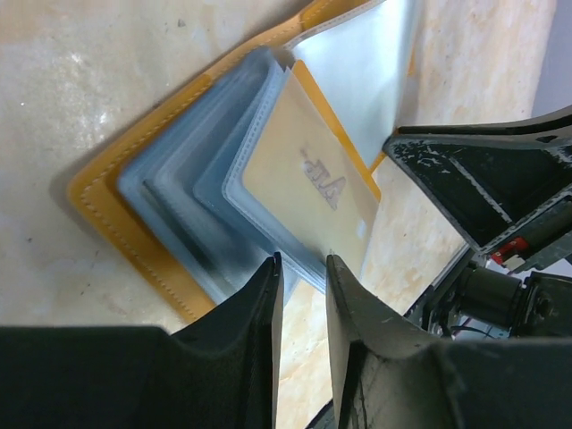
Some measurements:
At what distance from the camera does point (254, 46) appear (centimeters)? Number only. 14
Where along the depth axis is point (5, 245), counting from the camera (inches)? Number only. 4
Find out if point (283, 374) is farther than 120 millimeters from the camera yes
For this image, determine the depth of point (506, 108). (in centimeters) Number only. 44
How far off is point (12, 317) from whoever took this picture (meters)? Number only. 0.11
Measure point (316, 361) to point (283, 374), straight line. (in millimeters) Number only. 34
